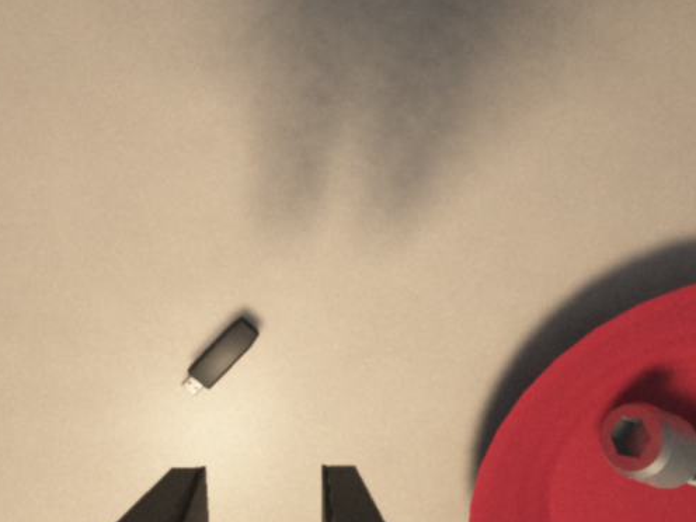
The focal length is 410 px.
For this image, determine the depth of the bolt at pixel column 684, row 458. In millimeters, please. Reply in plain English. The bolt at pixel column 684, row 458 sits 166 mm from the camera.
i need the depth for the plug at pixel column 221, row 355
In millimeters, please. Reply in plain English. The plug at pixel column 221, row 355 lies at roughly 163 mm from the camera.
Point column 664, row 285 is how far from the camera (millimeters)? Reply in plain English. The z-distance from the camera to point column 664, row 285 is 192 mm.
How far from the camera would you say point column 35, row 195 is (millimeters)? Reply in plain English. The picture puts point column 35, row 195 at a depth of 149 mm.
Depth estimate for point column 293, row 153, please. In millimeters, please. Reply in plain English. Point column 293, row 153 appears at a camera distance of 161 mm.
